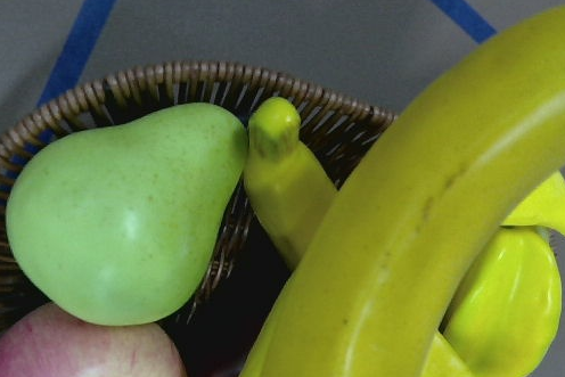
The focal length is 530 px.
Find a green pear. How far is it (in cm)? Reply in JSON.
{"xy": [117, 206], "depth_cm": 16.6}
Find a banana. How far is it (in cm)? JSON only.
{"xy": [422, 204], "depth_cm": 10.1}
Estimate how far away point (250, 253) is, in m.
0.260
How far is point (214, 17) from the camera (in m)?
0.228
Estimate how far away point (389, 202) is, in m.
0.104
